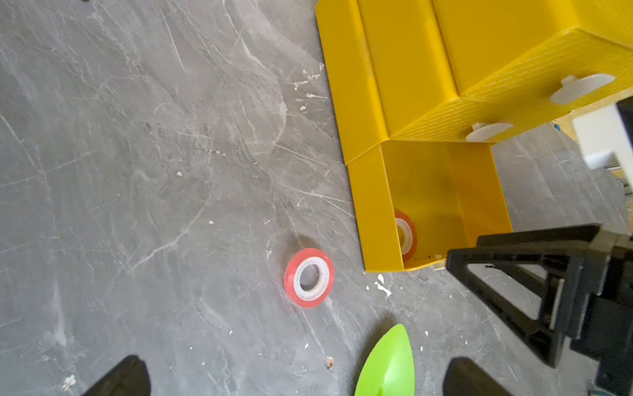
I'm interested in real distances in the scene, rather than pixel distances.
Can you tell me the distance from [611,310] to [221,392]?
0.859 feet

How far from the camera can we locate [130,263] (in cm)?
24.0

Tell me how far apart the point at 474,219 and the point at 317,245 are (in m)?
0.240

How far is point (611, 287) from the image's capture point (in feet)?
0.614

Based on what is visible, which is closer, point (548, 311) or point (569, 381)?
point (548, 311)

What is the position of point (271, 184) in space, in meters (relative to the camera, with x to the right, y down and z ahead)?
(-0.047, -0.013, 0.321)

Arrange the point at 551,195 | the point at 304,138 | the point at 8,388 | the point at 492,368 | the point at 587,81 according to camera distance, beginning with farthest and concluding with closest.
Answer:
the point at 551,195 > the point at 492,368 > the point at 304,138 > the point at 587,81 > the point at 8,388

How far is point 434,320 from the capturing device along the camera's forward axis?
1.265 feet

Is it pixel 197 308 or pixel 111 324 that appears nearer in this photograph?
pixel 111 324

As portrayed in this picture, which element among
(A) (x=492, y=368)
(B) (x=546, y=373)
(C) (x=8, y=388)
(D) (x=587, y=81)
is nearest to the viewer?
(C) (x=8, y=388)

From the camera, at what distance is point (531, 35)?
0.207 metres

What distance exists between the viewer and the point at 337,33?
363 millimetres

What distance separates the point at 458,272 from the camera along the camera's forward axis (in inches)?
9.59

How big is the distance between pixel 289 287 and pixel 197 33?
261 millimetres

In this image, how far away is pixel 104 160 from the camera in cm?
24.8

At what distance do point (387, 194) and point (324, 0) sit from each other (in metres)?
0.236

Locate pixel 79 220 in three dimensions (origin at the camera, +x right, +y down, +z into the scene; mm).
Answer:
(-184, 17, 229)

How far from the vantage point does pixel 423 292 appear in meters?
0.388

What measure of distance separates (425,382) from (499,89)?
28.7cm

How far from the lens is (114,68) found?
10.59 inches

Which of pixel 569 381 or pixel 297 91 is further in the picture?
pixel 569 381

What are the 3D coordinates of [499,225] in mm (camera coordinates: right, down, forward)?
(227, 32, 415)

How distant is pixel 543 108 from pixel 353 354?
0.285m
